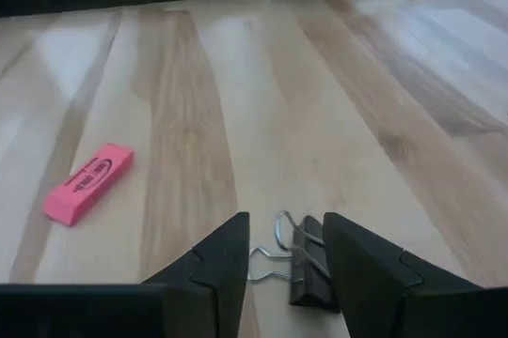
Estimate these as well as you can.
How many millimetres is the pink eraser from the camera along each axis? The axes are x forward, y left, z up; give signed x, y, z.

(149, 91, -14)

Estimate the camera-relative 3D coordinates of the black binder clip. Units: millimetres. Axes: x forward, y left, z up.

(109, -19, -43)

